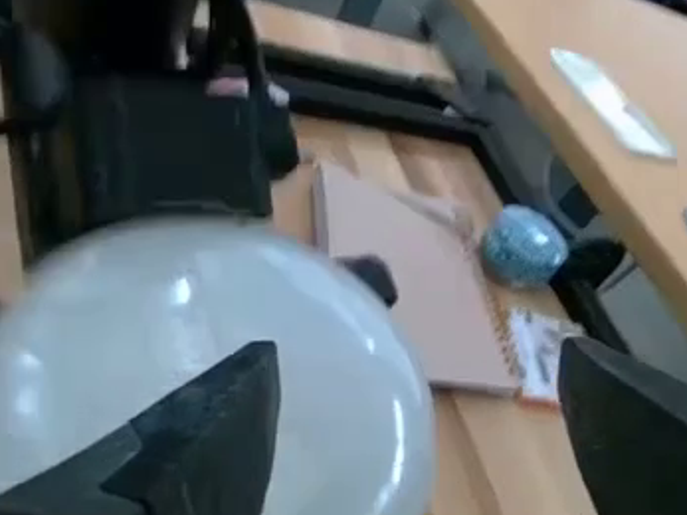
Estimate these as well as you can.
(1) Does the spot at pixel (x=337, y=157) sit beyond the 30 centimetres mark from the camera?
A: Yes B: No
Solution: A
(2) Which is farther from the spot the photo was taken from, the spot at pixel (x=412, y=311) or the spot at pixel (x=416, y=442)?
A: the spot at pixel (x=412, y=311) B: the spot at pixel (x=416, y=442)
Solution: A
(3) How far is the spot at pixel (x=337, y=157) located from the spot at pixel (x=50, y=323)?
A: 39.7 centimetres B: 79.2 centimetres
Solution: A
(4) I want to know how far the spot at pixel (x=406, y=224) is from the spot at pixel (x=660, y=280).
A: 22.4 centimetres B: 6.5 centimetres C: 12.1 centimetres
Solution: A
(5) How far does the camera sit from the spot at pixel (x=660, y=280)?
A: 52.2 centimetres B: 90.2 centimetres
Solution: A
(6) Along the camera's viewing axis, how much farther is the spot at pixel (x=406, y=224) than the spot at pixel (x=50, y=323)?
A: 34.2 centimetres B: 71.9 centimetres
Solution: A
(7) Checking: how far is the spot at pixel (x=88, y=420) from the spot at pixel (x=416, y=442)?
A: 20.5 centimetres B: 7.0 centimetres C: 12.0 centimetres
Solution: B
